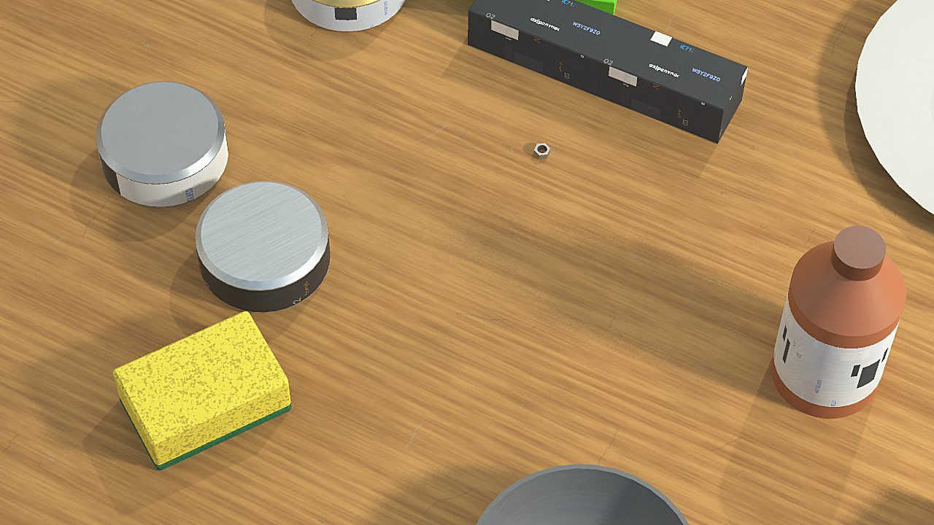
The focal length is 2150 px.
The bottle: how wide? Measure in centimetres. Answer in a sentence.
Side to side, the width of the bottle is about 7 cm.

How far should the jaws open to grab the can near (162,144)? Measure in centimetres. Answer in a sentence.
Measured across, the can near (162,144) comes to 8 cm.

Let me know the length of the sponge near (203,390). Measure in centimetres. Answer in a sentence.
The estimated length of the sponge near (203,390) is 9 cm.

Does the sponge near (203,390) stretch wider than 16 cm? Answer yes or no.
No

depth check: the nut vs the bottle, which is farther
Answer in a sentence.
Of the nut and the bottle, the more distant from the viewpoint is the nut.

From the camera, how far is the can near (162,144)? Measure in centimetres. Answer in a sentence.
Measured from the camera, the can near (162,144) is 141 cm away.

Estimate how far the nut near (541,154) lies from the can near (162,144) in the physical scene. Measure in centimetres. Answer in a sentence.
The Euclidean distance from the can near (162,144) to the nut near (541,154) measures 25 cm.

